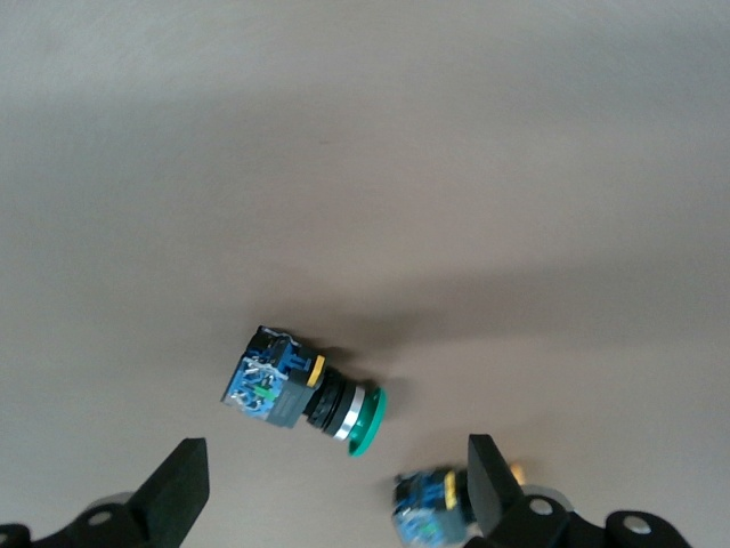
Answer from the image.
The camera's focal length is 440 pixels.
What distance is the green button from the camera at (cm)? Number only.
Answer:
21.7
